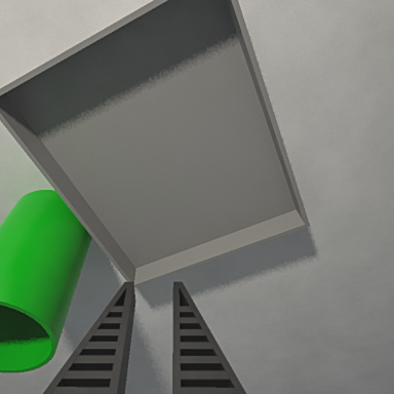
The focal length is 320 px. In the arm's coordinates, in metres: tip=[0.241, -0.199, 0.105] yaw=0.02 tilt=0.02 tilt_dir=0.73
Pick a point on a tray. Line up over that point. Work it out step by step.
Tray: at (160, 137)
Going straight down, the gripper lands at: (161, 161)
Offset right in the image ≈ 0.000 m
Offset up in the image ≈ 0.020 m
Image right, in the arm's axes = (cos(yaw), sin(yaw)) = (cos(0.02), sin(0.02)) = (1.000, 0.020)
Image up, in the arm's axes = (-sin(yaw), cos(yaw)) = (-0.020, 1.000)
Move = offset right · image right + offset up · image up = 0.000 · (1.000, 0.020) + 0.020 · (-0.020, 1.000) = (0.000, 0.020) m
Goal = tip + move = (0.241, -0.199) + (0.000, 0.020) = (0.241, -0.179) m
Length of the move = √(0.000² + 0.020²) = 0.02000 m
Lined up to begin with (within 0.02 m)? 0.02000 ≥ 0.02, so no
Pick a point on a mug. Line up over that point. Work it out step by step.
Mug: at (18, 279)
Going straight down, the gripper lands at: (161, 161)
Offset right in the image ≈ -0.082 m
Offset up in the image ≈ -0.029 m
Image right, in the arm's axes = (cos(yaw), sin(yaw)) = (cos(0.02), sin(0.02)) = (1.000, 0.020)
Image up, in the arm's axes = (-sin(yaw), cos(yaw)) = (-0.020, 1.000)
Move = offset right · image right + offset up · image up = -0.082 · (1.000, 0.020) + (-0.029) · (-0.020, 1.000) = (-0.081, -0.031) m
Goal = tip + move = (0.241, -0.199) + (-0.081, -0.031) = (0.160, -0.230) m
Length of the move = √((-0.081)² + (-0.031)²) = 0.087 m
Lined up to begin with (within 0.02 m)? 0.087 ≥ 0.02, so no
